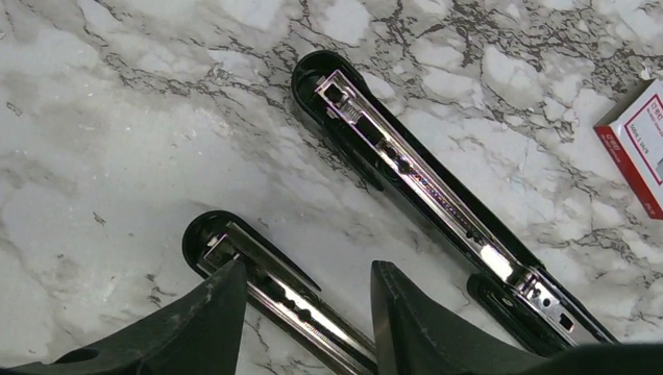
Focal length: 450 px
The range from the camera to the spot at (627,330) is 26 cm.
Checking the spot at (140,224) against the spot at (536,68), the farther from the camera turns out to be the spot at (536,68).
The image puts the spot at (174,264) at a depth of 20 cm.
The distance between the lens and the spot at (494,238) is 21 cm.
